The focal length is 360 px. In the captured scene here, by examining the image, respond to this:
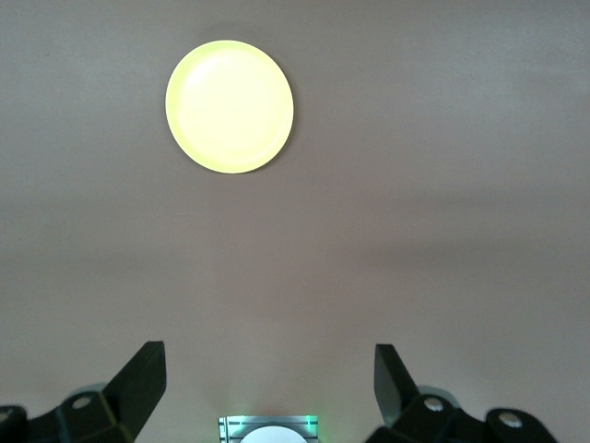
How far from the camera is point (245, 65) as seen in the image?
1.673ft

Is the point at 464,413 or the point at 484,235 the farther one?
the point at 484,235

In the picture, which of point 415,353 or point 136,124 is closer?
point 136,124

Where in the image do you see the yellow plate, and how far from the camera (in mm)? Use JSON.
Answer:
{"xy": [229, 105], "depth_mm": 527}

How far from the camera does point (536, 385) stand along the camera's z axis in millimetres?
678

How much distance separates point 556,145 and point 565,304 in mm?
287

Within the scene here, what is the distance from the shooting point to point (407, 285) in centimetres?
61.7

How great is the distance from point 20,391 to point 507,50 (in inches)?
39.95

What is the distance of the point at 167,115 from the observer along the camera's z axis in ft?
1.687

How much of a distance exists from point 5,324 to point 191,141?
47.7 centimetres

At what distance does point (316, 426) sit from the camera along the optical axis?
0.698m

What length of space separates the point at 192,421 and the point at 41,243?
429mm

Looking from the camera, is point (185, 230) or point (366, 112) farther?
point (185, 230)

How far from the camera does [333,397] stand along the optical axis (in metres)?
0.679

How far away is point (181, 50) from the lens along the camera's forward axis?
20.01 inches

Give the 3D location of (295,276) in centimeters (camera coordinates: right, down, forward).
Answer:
(-0.3, 9.1, 60.9)

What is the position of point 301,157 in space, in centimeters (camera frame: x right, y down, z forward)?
(0.7, -10.1, 55.3)

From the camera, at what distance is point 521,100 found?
1.751 feet
